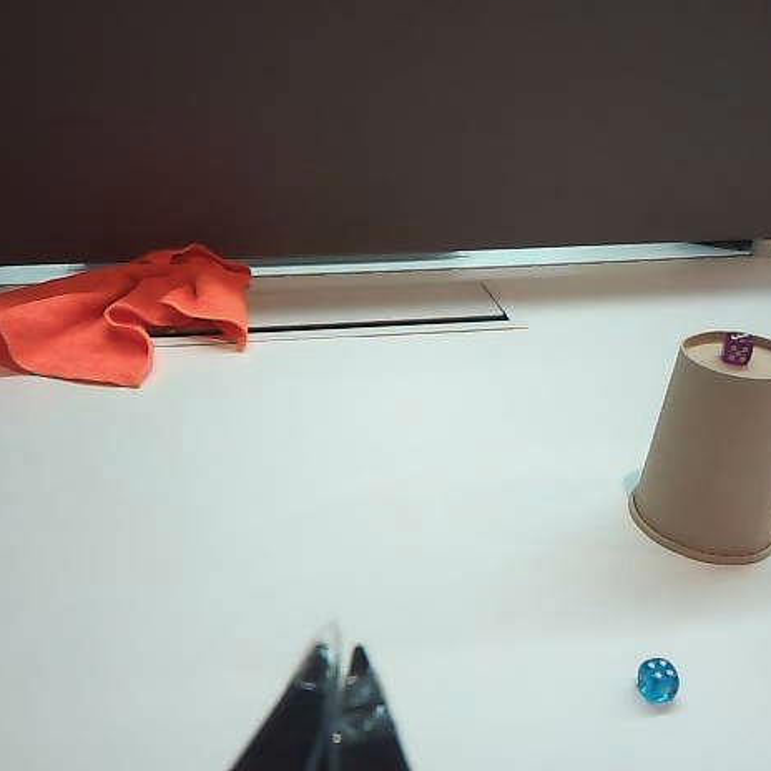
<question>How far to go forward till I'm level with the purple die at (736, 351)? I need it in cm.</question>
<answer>24.5</answer>
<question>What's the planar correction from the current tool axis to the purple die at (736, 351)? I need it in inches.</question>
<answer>6.2 to the right and 3.1 down</answer>
